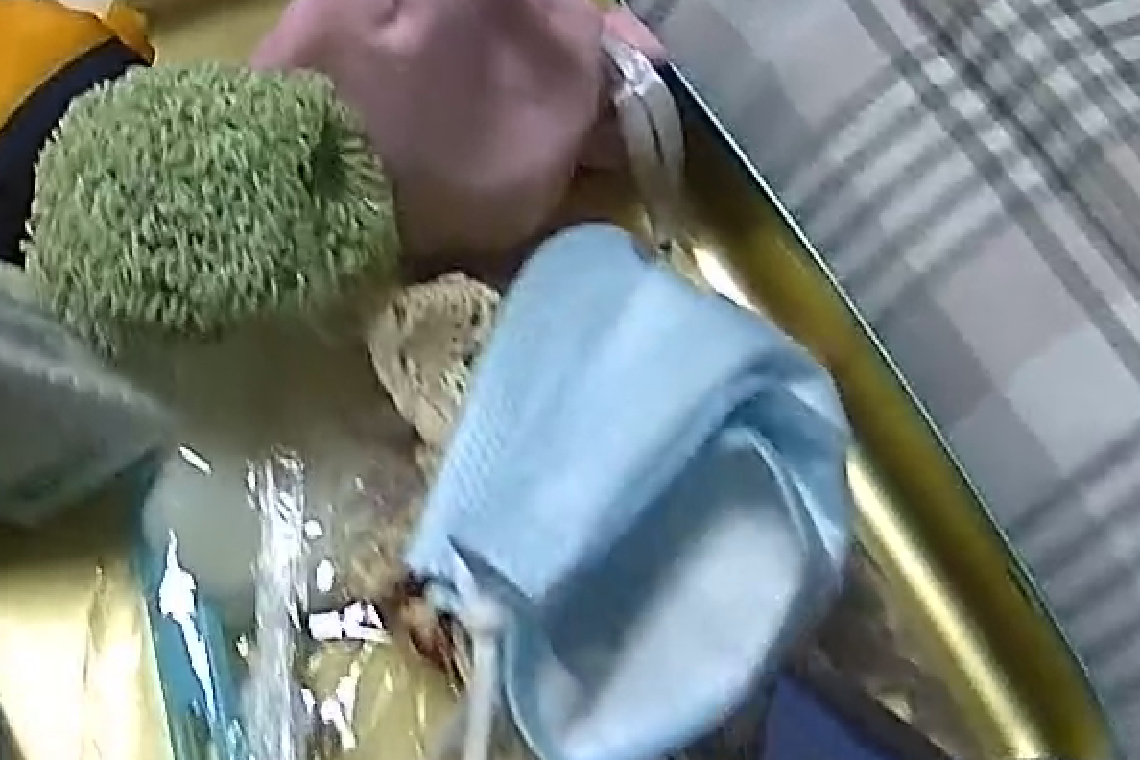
Operator: Viewing this photo on a small screen that starts at the top and scrolls down, which of the fuzzy green ball or the pleated blue face mask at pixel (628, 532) comes into view first?
Robot: The fuzzy green ball
Operator: If a hook dragged the fuzzy green ball horizontally until it lined up with the picture's centre, would it move right or left?
Robot: Right
Operator: Which side of the fuzzy green ball, left or right from the camera's view, can a gripper come in from sideways with no risk of bumping the pleated blue face mask?
Robot: Left
